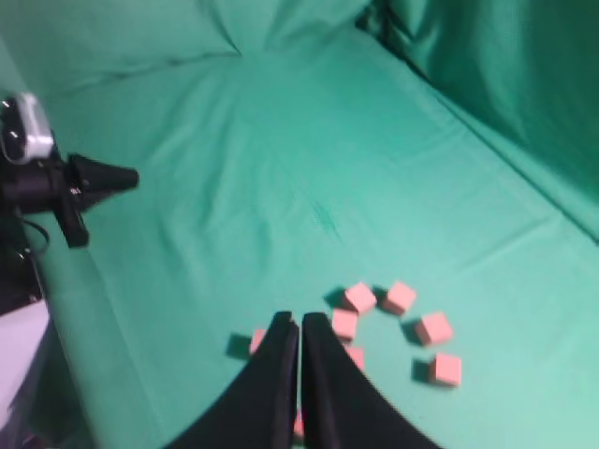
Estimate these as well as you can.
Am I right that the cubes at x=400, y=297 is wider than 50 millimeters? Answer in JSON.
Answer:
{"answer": false}
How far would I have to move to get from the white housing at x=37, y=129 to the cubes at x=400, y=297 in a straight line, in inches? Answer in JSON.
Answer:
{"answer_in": 18.8}
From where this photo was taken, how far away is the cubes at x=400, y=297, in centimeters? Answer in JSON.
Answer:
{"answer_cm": 58.8}
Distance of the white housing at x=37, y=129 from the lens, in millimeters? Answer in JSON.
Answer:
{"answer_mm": 531}
